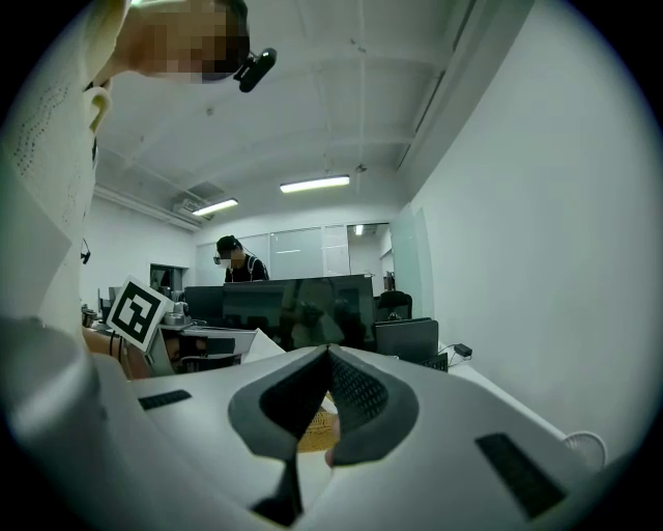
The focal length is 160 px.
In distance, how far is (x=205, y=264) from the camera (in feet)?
10.588

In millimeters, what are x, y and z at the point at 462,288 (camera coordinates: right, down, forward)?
(1378, 224, 1343)

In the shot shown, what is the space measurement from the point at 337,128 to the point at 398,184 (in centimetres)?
171.4

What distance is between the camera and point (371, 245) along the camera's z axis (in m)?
3.216

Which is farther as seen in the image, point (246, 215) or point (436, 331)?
point (246, 215)

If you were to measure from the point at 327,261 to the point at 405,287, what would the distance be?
1.524m

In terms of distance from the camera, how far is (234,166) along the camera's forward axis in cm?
231.4

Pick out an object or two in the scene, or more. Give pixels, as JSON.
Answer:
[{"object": "wicker box", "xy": [311, 425]}]

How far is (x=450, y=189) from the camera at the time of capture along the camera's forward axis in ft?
4.642

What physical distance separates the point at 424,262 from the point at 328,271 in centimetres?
168.7

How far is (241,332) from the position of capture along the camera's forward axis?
0.175 meters

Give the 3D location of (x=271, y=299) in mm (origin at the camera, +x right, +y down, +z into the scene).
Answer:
(-221, 120, 560)

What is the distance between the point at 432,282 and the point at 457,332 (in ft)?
2.743

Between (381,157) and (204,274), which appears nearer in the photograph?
(381,157)

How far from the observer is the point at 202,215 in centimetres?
324.3

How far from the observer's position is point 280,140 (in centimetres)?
221.0

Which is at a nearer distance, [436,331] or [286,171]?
[436,331]

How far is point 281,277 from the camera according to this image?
120.73 inches
